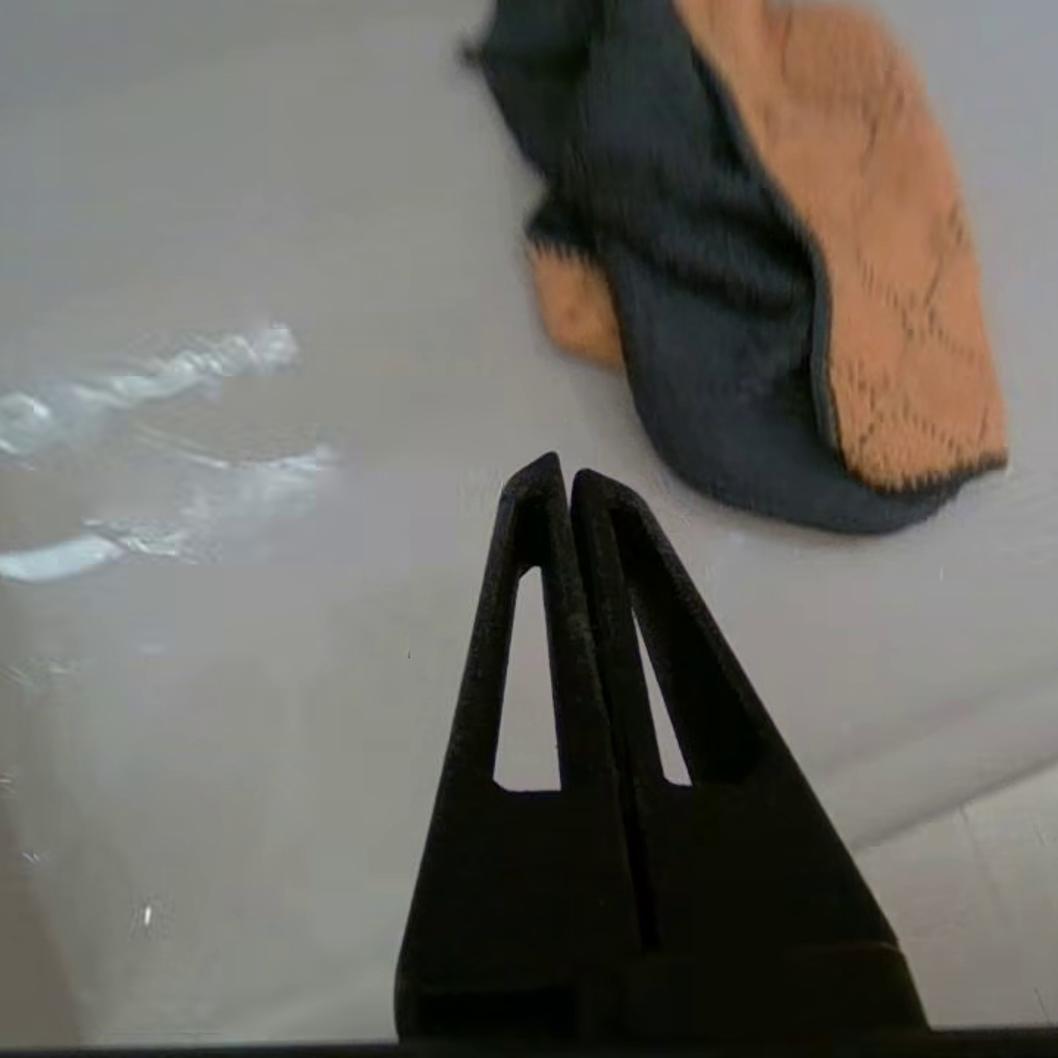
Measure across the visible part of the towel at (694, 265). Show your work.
True size ≈ 12.2 cm
Endpoints: (539, 310), (960, 189)
Apparent size = √((960 - 539)² + (310 - 189)²) = 438 px
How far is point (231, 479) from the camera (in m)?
0.243
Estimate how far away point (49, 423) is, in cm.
24.1
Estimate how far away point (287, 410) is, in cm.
24.6
